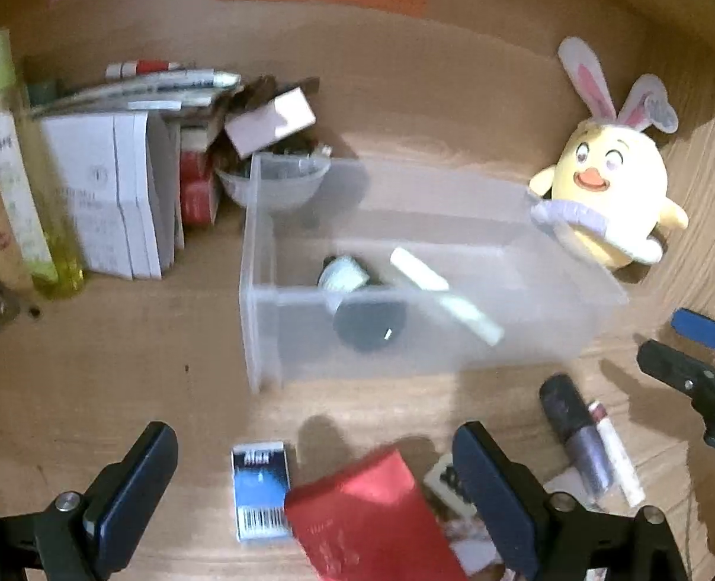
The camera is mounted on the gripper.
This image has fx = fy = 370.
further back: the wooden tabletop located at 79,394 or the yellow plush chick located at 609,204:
The yellow plush chick
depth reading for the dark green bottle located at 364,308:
16.5cm
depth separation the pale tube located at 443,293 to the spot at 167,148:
5.4cm
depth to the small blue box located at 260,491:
14.6cm
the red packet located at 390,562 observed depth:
11.4cm
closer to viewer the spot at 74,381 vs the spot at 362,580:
The spot at 362,580
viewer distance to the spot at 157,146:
20.8cm
